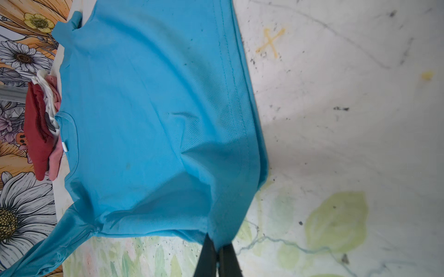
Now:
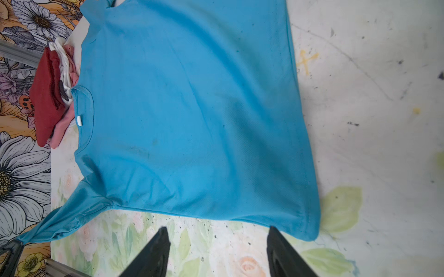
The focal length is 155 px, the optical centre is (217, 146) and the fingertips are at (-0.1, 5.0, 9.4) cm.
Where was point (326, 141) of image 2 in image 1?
[311, 136]
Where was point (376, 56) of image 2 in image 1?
[357, 14]
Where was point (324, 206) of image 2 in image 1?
[320, 220]
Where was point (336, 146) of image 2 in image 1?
[325, 140]
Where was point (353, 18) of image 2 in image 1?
out of view
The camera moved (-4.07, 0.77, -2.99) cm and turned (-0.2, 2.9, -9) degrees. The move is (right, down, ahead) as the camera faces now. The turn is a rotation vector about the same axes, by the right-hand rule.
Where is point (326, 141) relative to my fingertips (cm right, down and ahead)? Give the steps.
Same point in image 1: (311, 136)
Lens distortion: small
With the camera's turn undone = (311, 136) rotated by (0.2, -2.9, 9) degrees = (301, 150)
Parallax in x = 301 - 326 = -25 px
Pixels from centre = 301 - 217 = 84 px
Depth = (focal length · move right - pixels from centre · move ahead) / parallax = (155 · (-4.07) - 84 · (-2.99)) / (-25) = (-630.85 - (-251.16)) / (-25) = -379.69 / (-25) = 15.2 cm
Right of the camera = (x - centre x) · depth / focal length = (326 - 217) · 15.2 / 155 = 10.7 cm
Down from the camera = (y - centre y) · depth / focal length = (141 - 146) · 15.2 / 155 = -0.5 cm
From the fingertips = (right, down, depth) - fingertips = (10.7, -0.5, 15.2) - (-0.1, 5.0, 9.4) = (10.8, -5.5, 5.8) cm
Between the fingers? no
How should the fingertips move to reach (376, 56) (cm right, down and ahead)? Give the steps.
Same point in image 1: (357, 14)
Lens distortion: small
With the camera's turn undone = (357, 14) rotated by (0.2, -2.9, 9) degrees = (361, 41)
Parallax in x = 361 - 376 = -15 px
Pixels from centre = 361 - 217 = 144 px
Depth = (focal length · move right - pixels from centre · move ahead) / parallax = (155 · (-4.07) - 144 · (-2.99)) / (-15) = (-630.85 - (-430.56)) / (-15) = -200.29 / (-15) = 13.4 cm
Right of the camera ≈ 13.7 cm
Down from the camera ≈ -7.3 cm
From the fingertips = (right, down, depth) - fingertips = (13.7, -7.3, 13.4) - (-0.1, 5.0, 9.4) = (13.8, -12.3, 4.0) cm
Between the fingers? no
